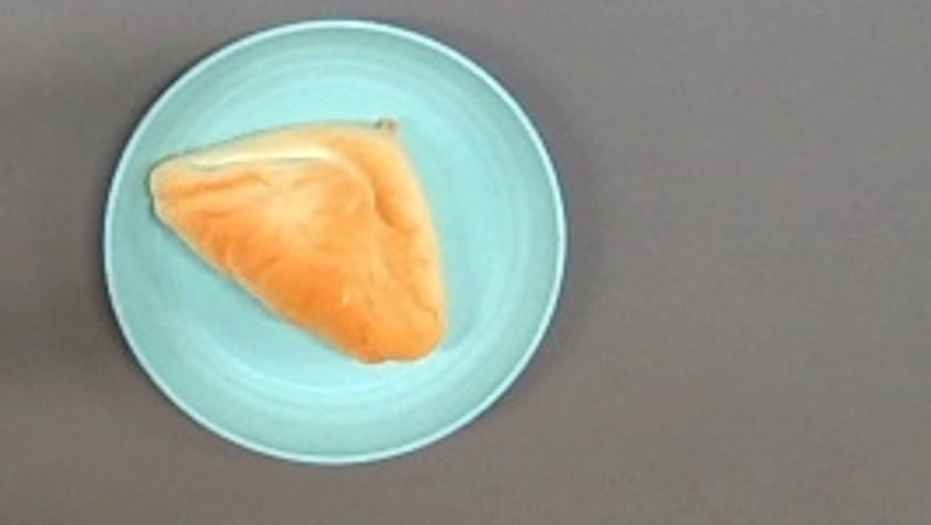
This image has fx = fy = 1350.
### If the robot kept only the left half of the image, would the part of the pale green plate at (250, 376) still be visible?
yes

### Suppose a sheet of paper hides the photo's right half. Would most of the pale green plate at (250, 376) be hidden?
no

